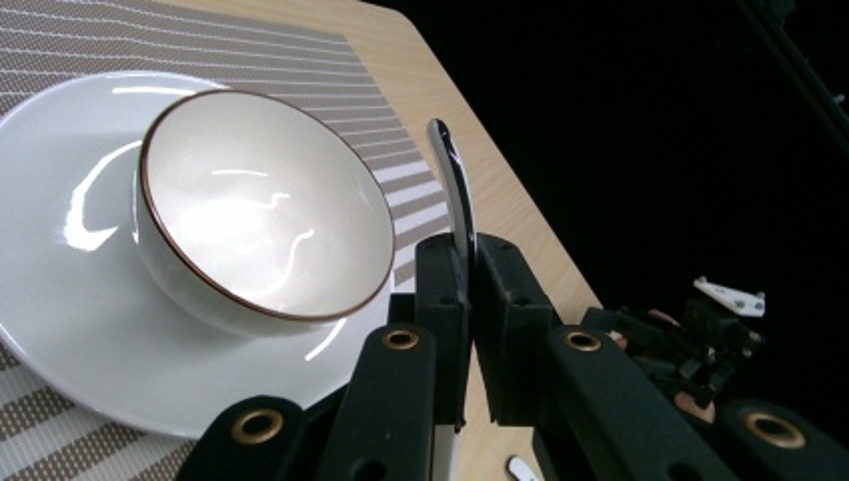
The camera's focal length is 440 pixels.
the white bowl at (311, 223) width, estimated: 11.4 centimeters
the striped placemat at (69, 39) ↔ the white bowl at (311, 223) distance: 16.3 centimeters
estimated depth of the white bowl at (311, 223): 23.2 centimeters
